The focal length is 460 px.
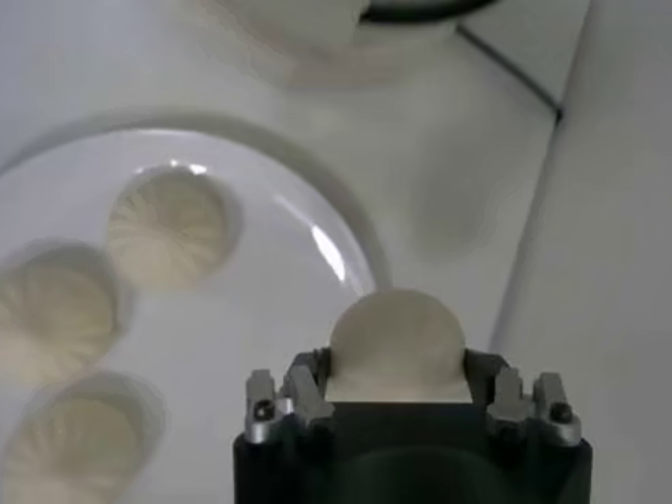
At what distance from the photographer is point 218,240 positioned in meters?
0.338

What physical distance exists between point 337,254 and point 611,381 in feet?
0.745

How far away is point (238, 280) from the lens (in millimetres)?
359

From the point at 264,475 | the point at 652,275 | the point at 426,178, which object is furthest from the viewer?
the point at 426,178

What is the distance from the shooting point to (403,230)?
1.297 ft

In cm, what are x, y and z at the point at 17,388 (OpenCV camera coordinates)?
(-21.5, 9.2, 32.3)

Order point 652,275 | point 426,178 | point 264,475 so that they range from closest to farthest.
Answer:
point 264,475
point 652,275
point 426,178

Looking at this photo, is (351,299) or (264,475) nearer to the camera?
(264,475)

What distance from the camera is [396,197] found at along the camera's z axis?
39.5 centimetres

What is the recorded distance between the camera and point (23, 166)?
0.309 m

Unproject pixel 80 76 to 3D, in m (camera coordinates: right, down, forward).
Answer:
(-0.182, -0.125, 0.341)

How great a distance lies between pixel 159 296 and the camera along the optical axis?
13.62 inches

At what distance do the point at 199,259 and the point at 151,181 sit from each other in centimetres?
6.5

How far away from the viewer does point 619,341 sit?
31.7cm

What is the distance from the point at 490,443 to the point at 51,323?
0.284 meters

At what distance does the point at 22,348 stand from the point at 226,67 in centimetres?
24.0

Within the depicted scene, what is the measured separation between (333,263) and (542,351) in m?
0.202

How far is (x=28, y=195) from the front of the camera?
0.314 m

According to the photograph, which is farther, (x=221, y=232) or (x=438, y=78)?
(x=438, y=78)

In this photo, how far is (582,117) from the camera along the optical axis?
419 mm

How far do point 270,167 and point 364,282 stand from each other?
11.7 cm

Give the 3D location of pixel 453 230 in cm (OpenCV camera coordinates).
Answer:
(10.8, -1.9, 40.7)

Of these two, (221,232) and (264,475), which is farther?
(221,232)
